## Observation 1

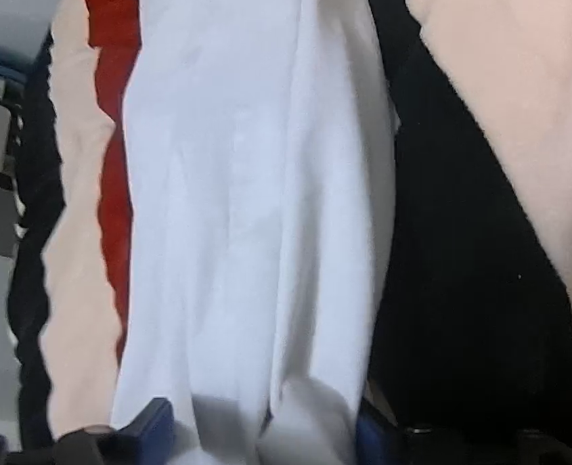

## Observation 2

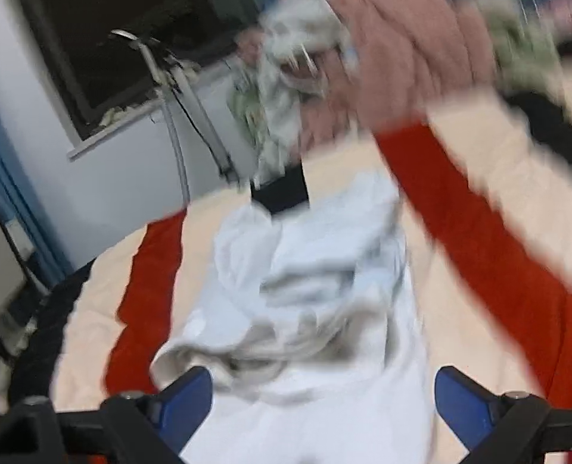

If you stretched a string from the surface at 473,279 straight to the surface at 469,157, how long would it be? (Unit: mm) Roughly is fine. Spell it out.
Two hundred four millimetres.
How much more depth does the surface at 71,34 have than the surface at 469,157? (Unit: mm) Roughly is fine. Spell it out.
One thousand two hundred fifty-four millimetres.
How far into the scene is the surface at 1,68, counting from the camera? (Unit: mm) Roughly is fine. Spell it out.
One thousand six hundred sixty-six millimetres.
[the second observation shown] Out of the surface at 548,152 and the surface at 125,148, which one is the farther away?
The surface at 125,148.
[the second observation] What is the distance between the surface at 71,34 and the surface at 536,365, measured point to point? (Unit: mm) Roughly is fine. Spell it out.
Two thousand one hundred twenty-five millimetres.
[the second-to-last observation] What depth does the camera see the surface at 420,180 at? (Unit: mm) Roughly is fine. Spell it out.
One hundred eighty-four millimetres.
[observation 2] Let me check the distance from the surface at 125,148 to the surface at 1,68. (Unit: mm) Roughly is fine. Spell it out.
Seven hundred eighty-four millimetres.
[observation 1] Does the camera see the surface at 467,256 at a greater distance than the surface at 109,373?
No.
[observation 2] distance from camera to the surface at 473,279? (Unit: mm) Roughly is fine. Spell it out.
Three hundred eight millimetres.
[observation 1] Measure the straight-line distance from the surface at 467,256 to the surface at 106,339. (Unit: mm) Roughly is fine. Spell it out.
Two hundred seventy-four millimetres.
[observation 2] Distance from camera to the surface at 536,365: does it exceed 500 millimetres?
No.
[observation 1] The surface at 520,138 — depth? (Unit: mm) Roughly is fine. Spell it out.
One hundred fifty-seven millimetres.
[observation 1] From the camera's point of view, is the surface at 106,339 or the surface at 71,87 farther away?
The surface at 71,87.
